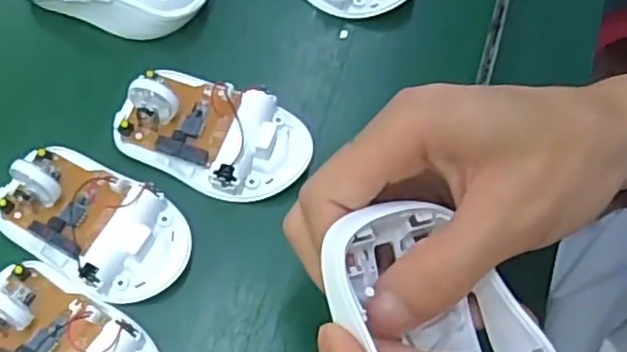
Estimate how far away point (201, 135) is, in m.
0.316
